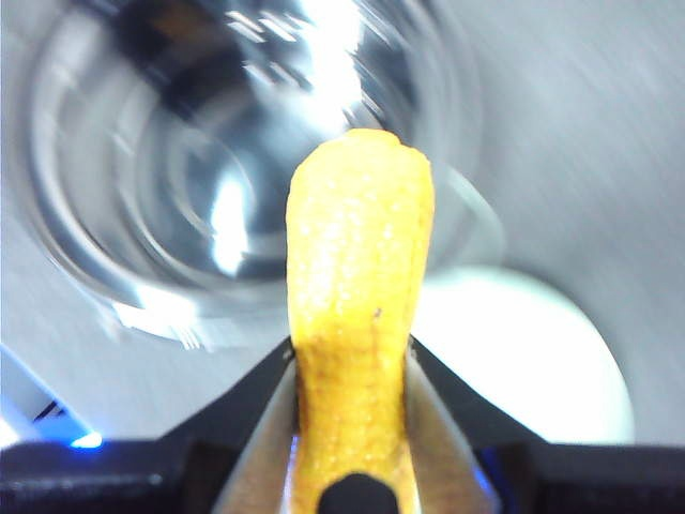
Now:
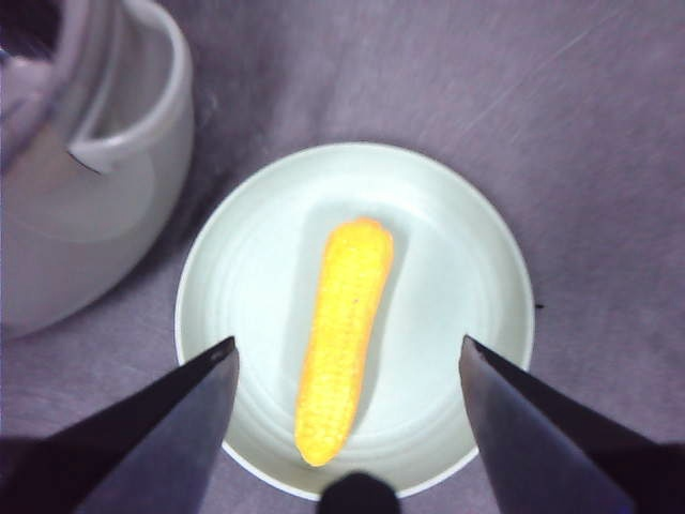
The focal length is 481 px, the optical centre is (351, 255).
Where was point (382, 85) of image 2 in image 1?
[577, 232]
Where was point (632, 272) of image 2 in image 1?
out of view
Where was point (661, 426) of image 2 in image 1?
out of view
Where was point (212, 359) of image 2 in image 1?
on the gripper
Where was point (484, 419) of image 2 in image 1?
on the gripper
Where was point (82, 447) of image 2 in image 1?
on the gripper
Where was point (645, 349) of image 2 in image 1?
out of view
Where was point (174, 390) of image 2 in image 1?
on the gripper
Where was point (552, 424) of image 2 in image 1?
on the gripper
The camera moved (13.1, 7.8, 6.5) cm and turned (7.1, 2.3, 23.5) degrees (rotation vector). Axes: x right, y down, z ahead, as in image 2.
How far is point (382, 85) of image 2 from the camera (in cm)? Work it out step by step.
In image 1: (577, 232)
Lens distortion: small
Corrected for the turn = (577, 232) rotated by (-7.1, -2.3, -23.5) degrees = (537, 208)
Disparity in x = 537 - 382 = 155 px
Pixels from centre = 537 - 351 = 186 px
Depth = (focal length * move right - pixels from centre * move ahead) / disparity = (481 * 13.1 - 186 * 6.5) / 155 = (6301.1 - 1209) / 155 = 5092.1 / 155 = 32.9 cm
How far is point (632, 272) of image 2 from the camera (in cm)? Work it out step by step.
In image 1: out of view, so can't triangulate
Depth ~ 29.9 cm
